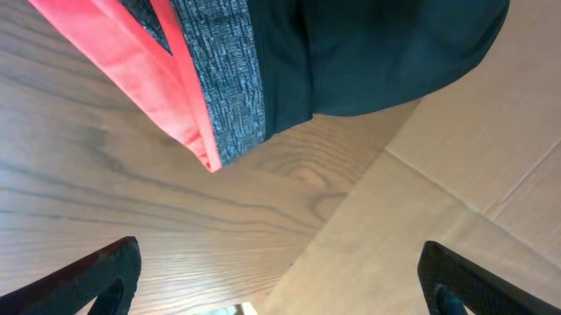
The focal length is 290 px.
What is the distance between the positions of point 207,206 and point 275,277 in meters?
0.305

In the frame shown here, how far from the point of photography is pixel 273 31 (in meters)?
0.162

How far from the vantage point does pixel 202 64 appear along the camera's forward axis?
0.507ft

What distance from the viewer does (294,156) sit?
34.9cm

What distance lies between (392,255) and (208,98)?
40.4cm

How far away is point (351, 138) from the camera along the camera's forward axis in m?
0.399

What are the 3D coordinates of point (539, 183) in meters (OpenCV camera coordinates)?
(0.319, 0.033, 0.344)

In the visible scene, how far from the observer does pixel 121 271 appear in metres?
0.084

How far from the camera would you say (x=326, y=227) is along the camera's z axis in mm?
524

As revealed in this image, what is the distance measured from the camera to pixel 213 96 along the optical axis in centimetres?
16.8

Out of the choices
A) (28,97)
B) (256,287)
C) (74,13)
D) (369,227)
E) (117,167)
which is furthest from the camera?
(256,287)

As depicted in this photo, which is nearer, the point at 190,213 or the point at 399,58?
the point at 399,58

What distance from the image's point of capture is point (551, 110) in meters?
0.342

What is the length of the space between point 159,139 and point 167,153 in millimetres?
17

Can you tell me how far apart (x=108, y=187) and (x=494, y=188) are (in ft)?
1.458

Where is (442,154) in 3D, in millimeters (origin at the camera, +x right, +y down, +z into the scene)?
(239, -3, 412)
